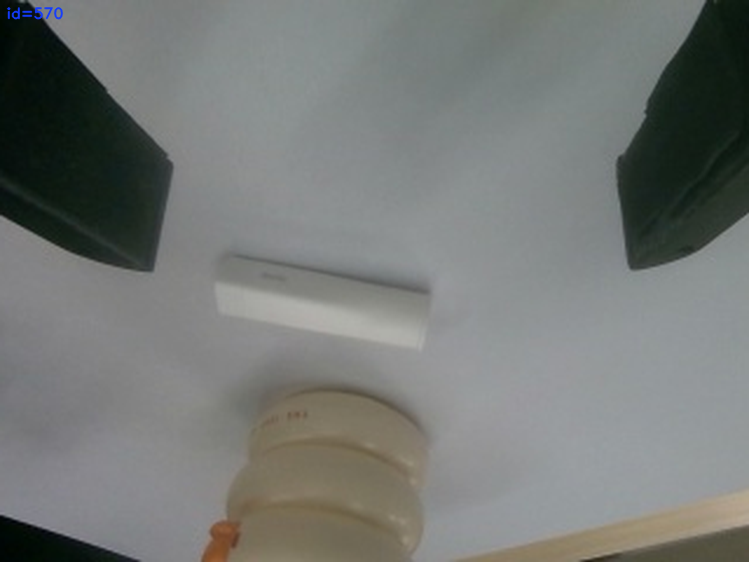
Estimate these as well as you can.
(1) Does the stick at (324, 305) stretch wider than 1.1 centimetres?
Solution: Yes.
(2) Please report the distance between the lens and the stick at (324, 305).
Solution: 20.9 centimetres.
